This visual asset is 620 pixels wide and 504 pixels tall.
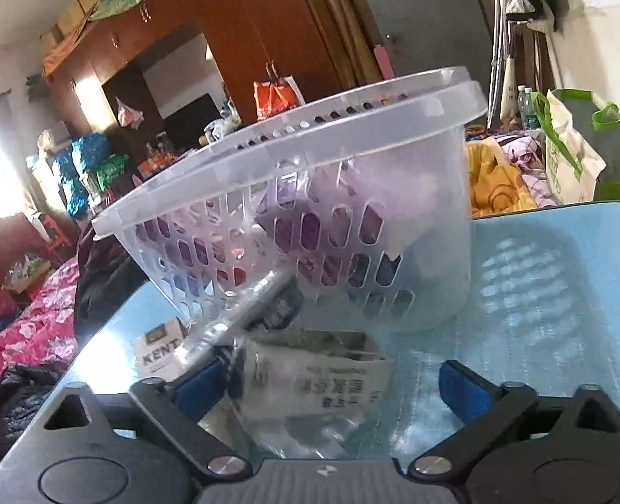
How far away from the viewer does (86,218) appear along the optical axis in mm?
2782

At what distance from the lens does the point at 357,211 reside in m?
0.154

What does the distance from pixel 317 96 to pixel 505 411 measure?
7.671 ft

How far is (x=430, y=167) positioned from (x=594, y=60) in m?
1.074

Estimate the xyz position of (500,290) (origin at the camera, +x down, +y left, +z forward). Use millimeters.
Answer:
(22, -116, 192)

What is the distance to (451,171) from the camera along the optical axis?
0.147m

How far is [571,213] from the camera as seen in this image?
0.222 m

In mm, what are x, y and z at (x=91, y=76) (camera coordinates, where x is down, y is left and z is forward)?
(-1624, 1999, 2451)

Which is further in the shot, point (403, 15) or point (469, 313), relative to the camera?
point (403, 15)

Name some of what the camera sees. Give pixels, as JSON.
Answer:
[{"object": "pink floral quilt", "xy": [20, 336]}]

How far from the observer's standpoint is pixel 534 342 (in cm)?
14.9

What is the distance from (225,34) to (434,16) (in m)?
1.420

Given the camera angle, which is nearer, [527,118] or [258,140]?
[258,140]

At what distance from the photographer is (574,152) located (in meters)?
0.463

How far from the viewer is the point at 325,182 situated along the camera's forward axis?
0.490 ft

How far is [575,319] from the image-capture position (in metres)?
0.147

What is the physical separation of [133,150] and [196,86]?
79.5 centimetres

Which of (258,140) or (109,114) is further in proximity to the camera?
(109,114)
